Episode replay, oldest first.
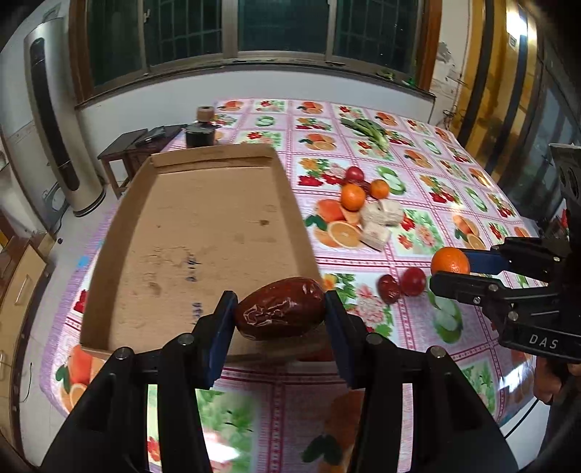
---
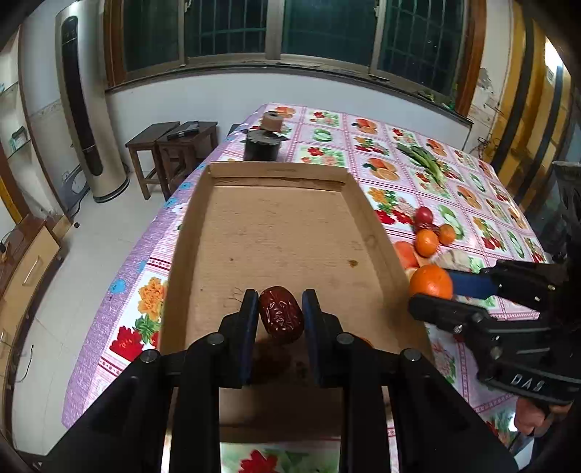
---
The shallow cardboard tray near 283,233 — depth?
approx. 0.256 meters

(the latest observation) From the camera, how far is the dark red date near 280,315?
approx. 0.107 meters

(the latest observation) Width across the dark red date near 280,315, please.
approx. 0.021 meters

